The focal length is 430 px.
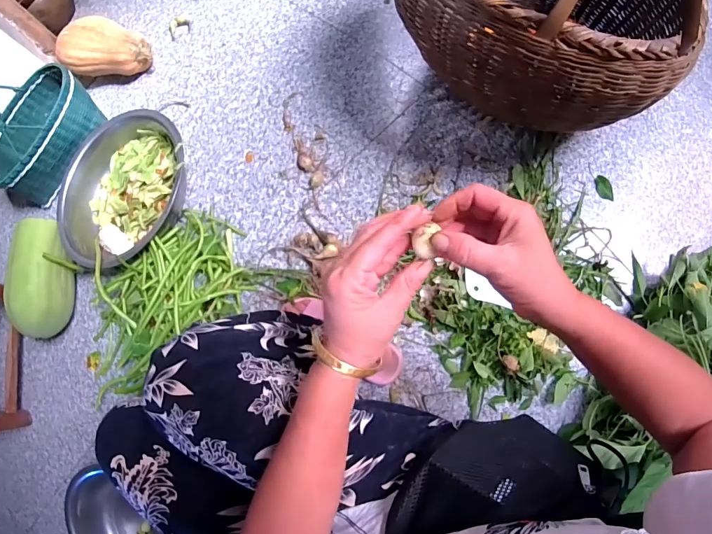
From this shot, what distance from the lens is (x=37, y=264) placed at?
68.4 cm

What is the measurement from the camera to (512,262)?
0.932 ft

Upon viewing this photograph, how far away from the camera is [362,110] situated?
79.9 cm

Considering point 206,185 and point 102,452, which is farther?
point 206,185

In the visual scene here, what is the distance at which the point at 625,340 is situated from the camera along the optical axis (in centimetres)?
27.0

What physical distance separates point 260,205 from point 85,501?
2.416 ft

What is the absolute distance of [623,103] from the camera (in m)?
0.446

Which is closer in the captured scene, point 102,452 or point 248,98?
point 102,452

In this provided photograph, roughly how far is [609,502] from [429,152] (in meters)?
0.641

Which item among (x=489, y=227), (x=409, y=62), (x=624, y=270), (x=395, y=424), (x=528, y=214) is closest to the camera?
(x=528, y=214)

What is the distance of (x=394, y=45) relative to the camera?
0.808m

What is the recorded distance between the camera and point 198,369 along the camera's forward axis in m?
0.349

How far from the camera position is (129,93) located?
88.9cm

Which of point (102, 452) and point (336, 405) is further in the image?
point (102, 452)

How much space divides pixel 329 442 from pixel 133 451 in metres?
0.199

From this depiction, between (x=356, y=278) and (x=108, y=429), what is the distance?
11.51 inches

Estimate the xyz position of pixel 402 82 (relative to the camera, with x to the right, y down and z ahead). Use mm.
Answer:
(92, -369, 799)

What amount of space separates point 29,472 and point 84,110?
89.3 cm

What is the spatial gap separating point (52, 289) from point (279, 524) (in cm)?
71.9

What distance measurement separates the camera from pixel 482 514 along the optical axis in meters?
0.271

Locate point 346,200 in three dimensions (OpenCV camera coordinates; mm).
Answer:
(-18, -120, 767)

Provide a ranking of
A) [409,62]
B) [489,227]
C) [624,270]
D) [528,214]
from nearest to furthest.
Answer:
[528,214], [489,227], [624,270], [409,62]

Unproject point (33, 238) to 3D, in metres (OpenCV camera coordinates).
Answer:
(-0.646, -0.067, 0.683)
